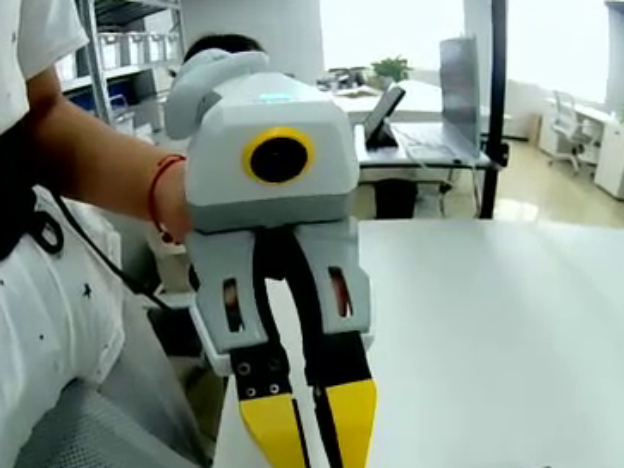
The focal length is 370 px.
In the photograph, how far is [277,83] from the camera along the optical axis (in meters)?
0.16

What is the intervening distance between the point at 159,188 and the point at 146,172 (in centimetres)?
2.5

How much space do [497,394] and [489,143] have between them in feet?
1.96

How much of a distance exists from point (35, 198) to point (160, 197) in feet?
0.31

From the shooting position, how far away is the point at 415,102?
6.790 ft

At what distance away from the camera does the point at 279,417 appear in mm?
130

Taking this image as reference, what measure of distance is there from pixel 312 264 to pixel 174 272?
770 mm

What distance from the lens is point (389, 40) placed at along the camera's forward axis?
10.641 ft

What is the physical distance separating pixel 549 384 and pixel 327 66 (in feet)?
12.08

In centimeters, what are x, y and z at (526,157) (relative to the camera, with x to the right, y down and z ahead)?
(212.7, -89.2, 320.9)

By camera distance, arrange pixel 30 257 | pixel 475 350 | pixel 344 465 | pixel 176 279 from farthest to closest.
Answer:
1. pixel 176 279
2. pixel 475 350
3. pixel 30 257
4. pixel 344 465

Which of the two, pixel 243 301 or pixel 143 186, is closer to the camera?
pixel 243 301

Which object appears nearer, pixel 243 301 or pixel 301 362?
pixel 243 301

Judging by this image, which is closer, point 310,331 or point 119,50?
point 310,331

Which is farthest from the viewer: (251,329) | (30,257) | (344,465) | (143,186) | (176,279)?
(176,279)

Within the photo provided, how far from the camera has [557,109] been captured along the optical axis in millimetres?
2924

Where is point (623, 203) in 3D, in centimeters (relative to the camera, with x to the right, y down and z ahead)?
(266.5, -46.6, 233.9)

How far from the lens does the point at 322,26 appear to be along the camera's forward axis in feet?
10.71

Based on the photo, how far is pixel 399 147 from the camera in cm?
70.9

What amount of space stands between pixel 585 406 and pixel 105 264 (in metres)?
0.49

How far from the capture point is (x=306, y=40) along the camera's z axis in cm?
334.8

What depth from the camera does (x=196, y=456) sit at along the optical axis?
337mm

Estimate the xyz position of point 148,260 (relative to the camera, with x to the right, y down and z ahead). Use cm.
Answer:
(-46.6, 5.8, 97.4)
